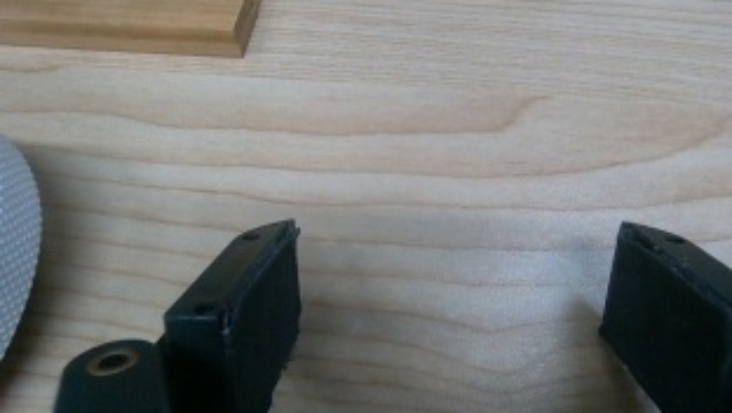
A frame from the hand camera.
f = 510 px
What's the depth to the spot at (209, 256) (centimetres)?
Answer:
11.5 cm.
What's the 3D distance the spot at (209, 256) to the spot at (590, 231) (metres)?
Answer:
0.086 m.
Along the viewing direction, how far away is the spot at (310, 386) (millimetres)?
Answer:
98 mm.
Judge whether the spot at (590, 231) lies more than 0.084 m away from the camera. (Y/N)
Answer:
Y.
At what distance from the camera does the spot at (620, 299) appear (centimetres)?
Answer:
8.2 cm.
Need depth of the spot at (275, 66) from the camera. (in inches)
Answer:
5.8 in.
